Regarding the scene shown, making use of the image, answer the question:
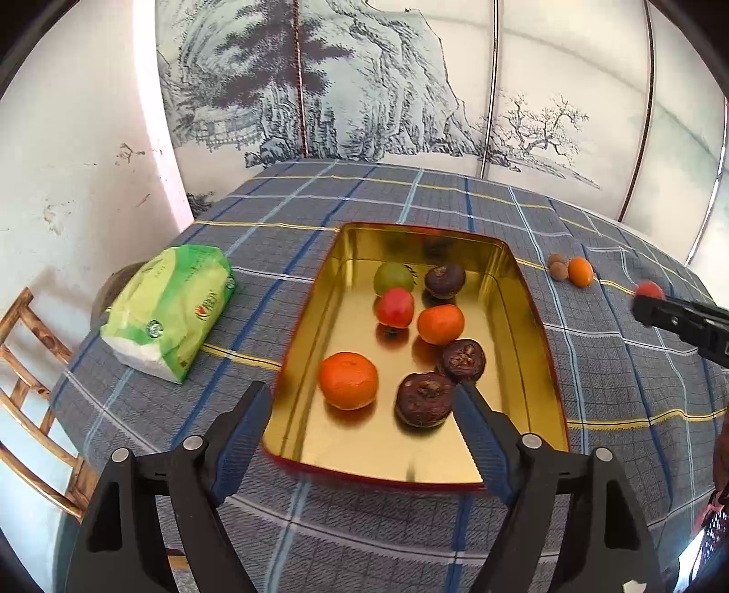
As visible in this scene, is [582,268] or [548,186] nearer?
[582,268]

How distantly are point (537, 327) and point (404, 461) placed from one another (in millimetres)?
140

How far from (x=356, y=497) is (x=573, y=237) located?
486mm

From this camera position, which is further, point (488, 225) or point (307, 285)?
point (488, 225)

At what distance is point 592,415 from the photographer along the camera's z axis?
172 millimetres

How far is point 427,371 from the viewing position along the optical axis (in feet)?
0.713

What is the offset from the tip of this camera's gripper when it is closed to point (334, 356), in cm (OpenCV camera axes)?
(-1.9, -0.4, 5.5)

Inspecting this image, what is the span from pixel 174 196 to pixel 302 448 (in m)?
1.072

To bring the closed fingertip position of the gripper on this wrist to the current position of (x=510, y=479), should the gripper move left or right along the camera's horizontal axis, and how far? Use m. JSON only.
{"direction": "right", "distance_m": 0.036}

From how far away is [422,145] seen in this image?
644mm

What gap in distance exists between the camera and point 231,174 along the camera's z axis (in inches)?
29.82

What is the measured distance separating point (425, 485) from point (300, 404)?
111mm

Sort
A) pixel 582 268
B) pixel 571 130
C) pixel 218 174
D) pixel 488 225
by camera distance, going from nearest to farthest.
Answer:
pixel 582 268
pixel 488 225
pixel 571 130
pixel 218 174

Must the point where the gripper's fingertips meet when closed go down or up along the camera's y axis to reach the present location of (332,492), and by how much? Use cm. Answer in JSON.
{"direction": "down", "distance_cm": 8.1}

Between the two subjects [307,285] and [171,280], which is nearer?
[171,280]

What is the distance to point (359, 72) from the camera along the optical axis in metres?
0.514

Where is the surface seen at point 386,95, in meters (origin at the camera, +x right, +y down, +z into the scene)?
(0.058, -0.541, 0.555)

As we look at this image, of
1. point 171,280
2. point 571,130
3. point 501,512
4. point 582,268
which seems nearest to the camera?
point 501,512

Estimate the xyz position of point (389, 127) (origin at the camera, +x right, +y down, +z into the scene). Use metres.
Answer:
(0.069, -0.476, 0.621)

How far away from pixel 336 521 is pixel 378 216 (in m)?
0.381

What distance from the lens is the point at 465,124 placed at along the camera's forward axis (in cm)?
57.9

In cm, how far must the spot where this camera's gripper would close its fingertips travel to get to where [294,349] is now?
6.7

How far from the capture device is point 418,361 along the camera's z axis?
0.733ft

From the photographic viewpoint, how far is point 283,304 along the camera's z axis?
271 millimetres

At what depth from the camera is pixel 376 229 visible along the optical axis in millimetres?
285

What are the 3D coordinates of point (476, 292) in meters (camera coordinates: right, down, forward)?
(0.121, -0.019, 0.282)
